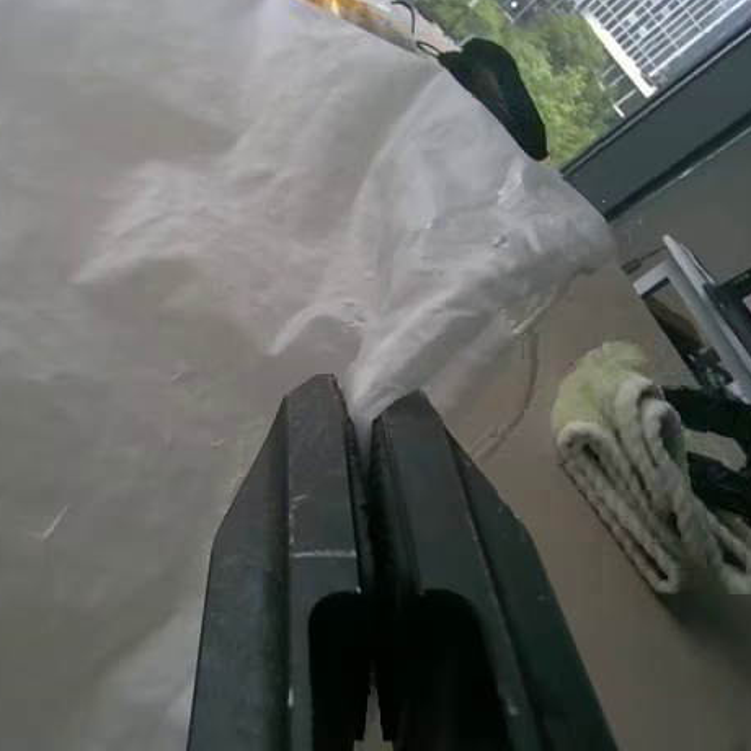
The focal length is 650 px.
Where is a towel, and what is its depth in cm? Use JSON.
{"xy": [621, 433], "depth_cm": 34.1}
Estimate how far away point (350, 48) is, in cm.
15.2
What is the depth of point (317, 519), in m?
0.065
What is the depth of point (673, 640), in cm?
31.4
